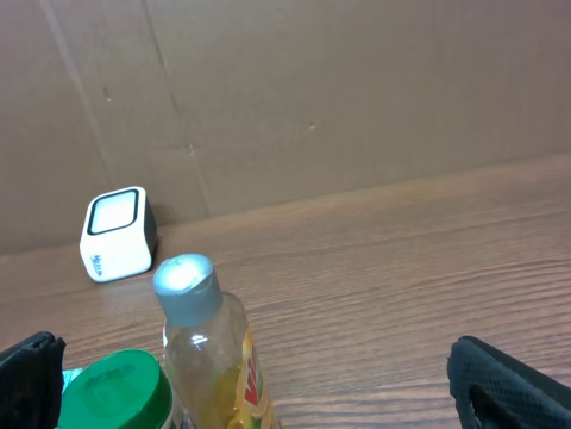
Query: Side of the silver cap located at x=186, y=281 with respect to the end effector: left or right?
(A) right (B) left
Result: B
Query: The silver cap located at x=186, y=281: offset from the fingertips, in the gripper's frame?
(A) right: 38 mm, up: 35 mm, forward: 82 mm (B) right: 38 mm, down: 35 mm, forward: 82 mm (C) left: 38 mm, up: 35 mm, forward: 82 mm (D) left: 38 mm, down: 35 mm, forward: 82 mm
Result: D
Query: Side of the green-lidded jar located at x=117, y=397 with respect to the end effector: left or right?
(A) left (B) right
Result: A
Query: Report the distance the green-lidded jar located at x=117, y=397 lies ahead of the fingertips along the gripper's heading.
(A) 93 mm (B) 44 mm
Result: A
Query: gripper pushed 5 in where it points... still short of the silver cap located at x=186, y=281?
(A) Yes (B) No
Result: B
